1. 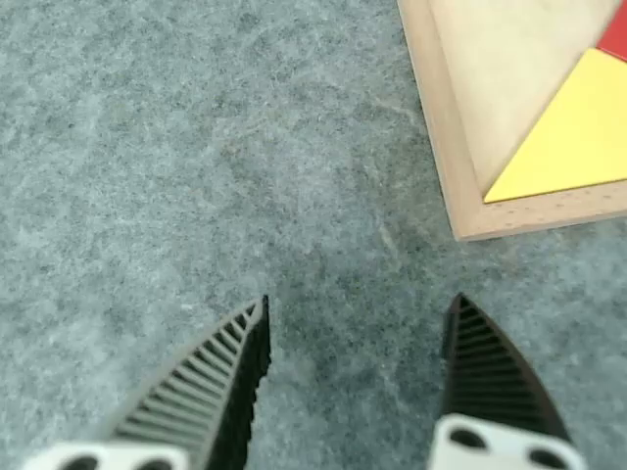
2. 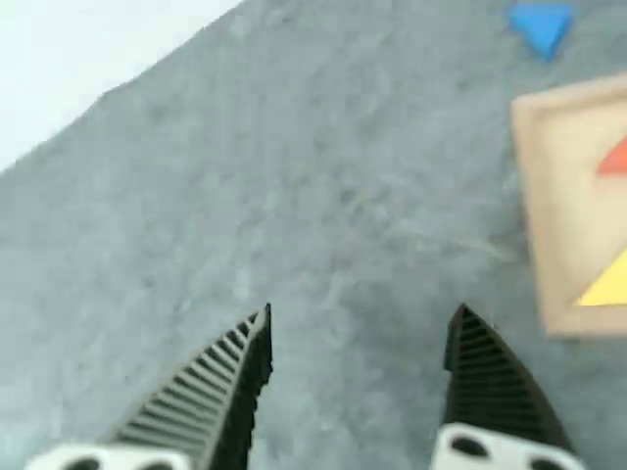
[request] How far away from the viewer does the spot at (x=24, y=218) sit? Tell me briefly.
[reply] About 28.6 centimeters from the camera.
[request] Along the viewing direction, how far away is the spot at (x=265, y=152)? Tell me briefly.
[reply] About 24.0 centimeters.
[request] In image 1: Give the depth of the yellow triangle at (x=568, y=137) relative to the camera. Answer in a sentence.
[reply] The camera is 12.9 centimeters from the yellow triangle at (x=568, y=137).
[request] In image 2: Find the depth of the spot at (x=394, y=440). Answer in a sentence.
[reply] I'd estimate 15.7 centimeters.
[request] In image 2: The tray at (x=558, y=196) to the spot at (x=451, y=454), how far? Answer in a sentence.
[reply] It comes to 13.8 centimeters.
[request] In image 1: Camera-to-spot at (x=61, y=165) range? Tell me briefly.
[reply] Looks like 14.7 centimeters.
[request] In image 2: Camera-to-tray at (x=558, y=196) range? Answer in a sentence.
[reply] The tray at (x=558, y=196) sits about 17.3 centimeters away.
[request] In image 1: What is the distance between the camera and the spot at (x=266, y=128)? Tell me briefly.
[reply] Approximately 14.2 centimeters.
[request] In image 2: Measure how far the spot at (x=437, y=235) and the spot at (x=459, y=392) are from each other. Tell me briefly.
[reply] ~10.7 centimeters
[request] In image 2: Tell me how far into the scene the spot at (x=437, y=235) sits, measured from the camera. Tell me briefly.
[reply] Roughly 18.4 centimeters from the viewpoint.
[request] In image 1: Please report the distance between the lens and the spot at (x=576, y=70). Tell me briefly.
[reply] 13.3 centimeters.
